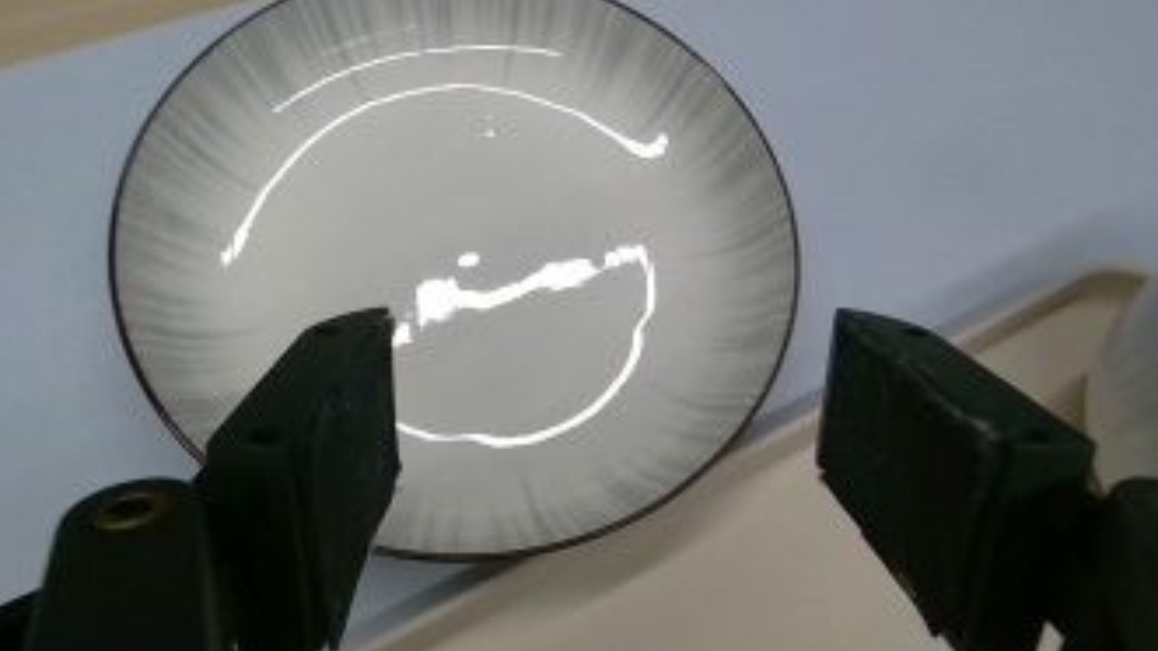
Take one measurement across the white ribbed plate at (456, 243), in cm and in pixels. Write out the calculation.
Physical size ≈ 17.9 cm
Edges: (158, 103), (756, 408)
Size in the image = √((756 − 158)² + (408 − 103)²) = 671 px
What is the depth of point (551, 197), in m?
0.237
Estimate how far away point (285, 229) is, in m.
0.222
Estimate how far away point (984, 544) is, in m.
0.074
